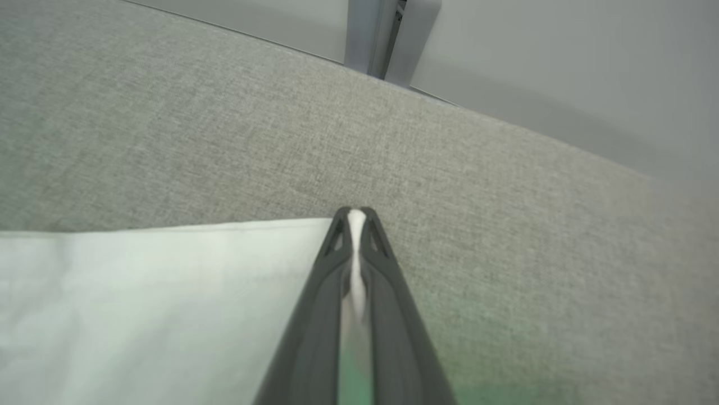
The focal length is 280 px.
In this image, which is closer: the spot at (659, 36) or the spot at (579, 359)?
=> the spot at (579, 359)
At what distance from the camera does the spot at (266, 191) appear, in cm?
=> 11.8 cm
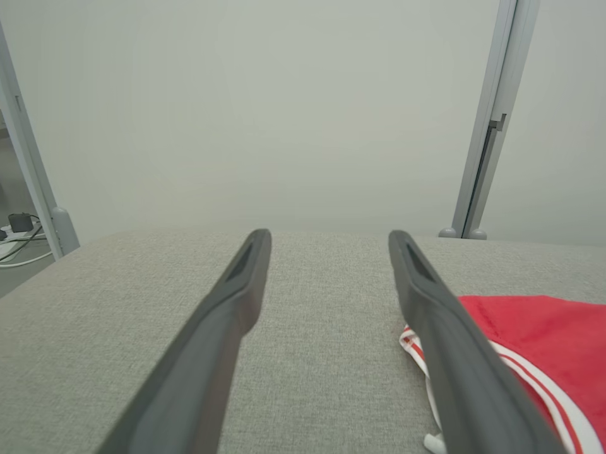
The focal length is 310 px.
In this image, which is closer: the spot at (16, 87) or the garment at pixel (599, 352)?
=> the garment at pixel (599, 352)
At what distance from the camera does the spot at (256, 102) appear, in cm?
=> 64.4 cm
